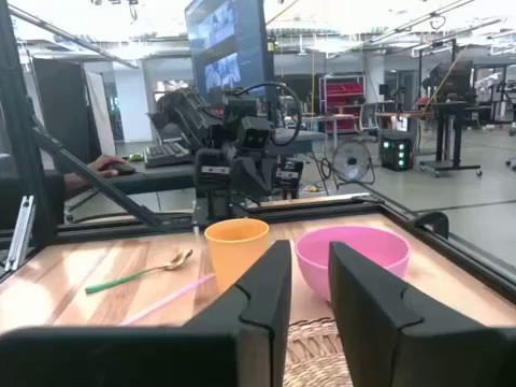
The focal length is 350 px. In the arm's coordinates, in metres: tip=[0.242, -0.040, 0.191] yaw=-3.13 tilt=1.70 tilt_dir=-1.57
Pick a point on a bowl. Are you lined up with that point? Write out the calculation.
Bowl: at (377, 243)
Where the gripper would land if lowered straight down: below the image
Offset right in the image: about 0.130 m
Offset up in the image: about 0.373 m
Image right, in the arm's axes = (cos(yaw), sin(yaw)) = (cos(-3.13), sin(-3.13)) = (-1.000, -0.012)
Image up, in the arm's axes = (-sin(yaw), cos(yaw)) = (0.012, -1.000)
Move = offset right * image right + offset up * image up = 0.130 * (-1.000, -0.012) + 0.373 * (0.012, -1.000) = (-0.126, -0.375) m
Goal = tip + move = (0.242, -0.040) + (-0.126, -0.375) = (0.116, -0.415) m
Distance to move = sqrt((-0.126)^2 + (-0.375)^2) = 0.396 m
Lined up (within 0.02 m)? 0.396 >= 0.02, so no
